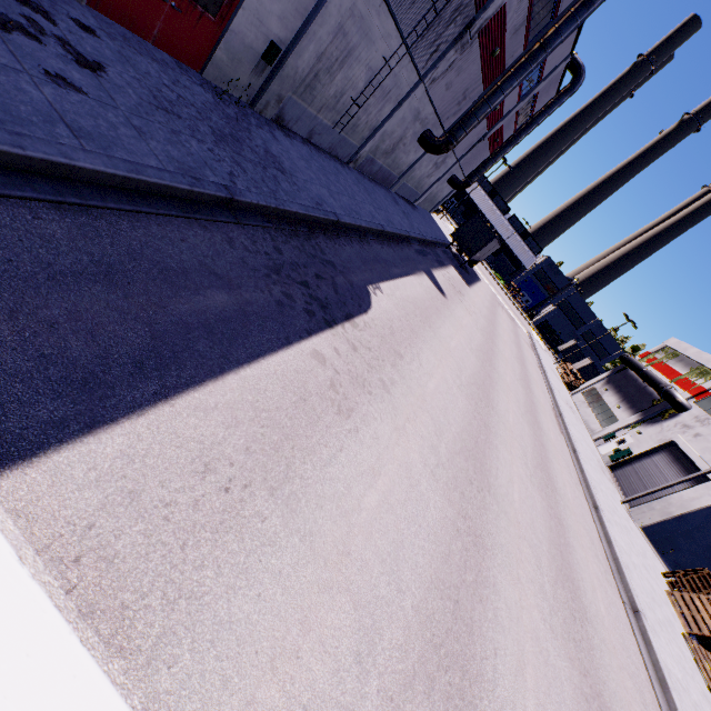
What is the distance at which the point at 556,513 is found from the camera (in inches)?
446

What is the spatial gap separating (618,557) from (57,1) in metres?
21.1

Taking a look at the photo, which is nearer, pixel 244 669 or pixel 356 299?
pixel 244 669

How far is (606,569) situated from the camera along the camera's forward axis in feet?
39.0

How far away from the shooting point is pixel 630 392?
33.4 meters

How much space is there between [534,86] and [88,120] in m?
33.6

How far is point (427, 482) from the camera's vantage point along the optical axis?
21.6 ft

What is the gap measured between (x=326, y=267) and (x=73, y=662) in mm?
8016

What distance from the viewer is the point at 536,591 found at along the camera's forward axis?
729 centimetres

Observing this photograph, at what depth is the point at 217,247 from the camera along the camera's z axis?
5.97m

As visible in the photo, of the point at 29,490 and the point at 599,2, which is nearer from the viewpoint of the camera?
the point at 29,490

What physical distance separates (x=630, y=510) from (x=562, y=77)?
33715mm

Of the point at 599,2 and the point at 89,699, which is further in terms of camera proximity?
the point at 599,2

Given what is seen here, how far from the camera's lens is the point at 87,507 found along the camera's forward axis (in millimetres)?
2709

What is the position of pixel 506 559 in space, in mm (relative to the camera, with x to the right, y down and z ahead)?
(3024, 4095, 7141)

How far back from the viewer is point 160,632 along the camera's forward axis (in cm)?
260

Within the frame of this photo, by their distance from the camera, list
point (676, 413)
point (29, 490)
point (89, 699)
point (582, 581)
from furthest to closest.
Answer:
point (676, 413) → point (582, 581) → point (29, 490) → point (89, 699)

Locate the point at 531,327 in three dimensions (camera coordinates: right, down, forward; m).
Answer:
(32.38, -5.21, 65.38)

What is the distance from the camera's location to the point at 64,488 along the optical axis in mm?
2676

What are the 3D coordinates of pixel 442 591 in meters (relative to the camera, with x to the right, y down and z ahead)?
(1.27, 3.43, 5.16)

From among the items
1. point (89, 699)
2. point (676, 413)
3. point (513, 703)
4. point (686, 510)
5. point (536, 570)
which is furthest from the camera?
point (676, 413)

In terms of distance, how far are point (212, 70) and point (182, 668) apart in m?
12.5

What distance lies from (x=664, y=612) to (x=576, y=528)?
5.72m
